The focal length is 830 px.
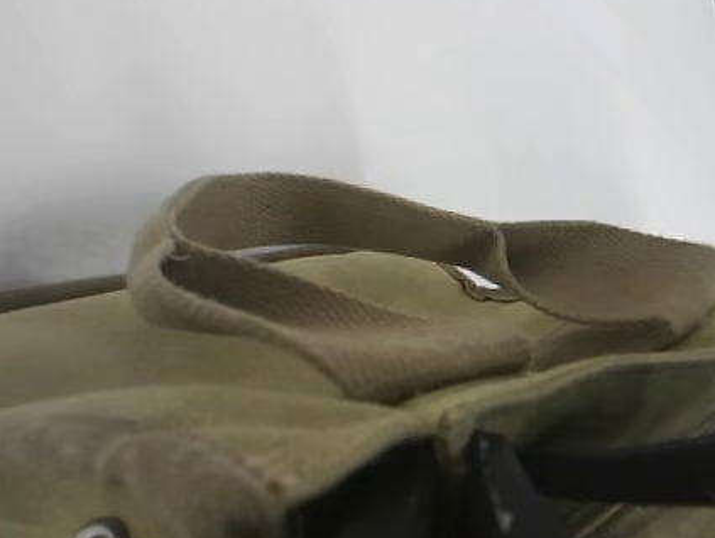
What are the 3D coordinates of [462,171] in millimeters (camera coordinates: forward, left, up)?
(431, -55, 51)

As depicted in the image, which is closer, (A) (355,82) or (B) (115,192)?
(B) (115,192)

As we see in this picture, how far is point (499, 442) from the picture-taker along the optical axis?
11.2cm

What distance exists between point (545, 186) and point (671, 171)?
5.48 inches

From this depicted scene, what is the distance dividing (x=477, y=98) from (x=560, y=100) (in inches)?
2.83

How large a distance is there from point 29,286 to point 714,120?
0.50 m

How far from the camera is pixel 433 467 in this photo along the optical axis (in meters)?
0.10

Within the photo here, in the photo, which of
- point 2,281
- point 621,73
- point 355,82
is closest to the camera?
point 2,281

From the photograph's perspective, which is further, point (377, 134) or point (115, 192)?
point (377, 134)

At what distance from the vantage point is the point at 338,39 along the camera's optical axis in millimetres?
393

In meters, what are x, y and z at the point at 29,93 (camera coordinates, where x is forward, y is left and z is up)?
(0.304, 0.114, 0.061)

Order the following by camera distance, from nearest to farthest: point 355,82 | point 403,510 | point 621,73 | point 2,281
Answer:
point 403,510 → point 2,281 → point 355,82 → point 621,73

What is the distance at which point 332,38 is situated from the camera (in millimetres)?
391

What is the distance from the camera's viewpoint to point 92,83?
318 mm

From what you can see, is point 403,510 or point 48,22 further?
point 48,22

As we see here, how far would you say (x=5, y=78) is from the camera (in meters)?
0.30

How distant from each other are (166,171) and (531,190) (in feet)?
0.71

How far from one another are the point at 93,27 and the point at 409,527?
280 millimetres

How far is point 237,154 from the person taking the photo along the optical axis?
0.35 metres

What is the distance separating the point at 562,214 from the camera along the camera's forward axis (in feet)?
1.56

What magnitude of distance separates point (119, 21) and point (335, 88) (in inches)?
3.94

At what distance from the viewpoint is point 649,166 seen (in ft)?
1.77

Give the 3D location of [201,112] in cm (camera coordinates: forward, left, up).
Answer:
(34.4, 6.2, 6.3)
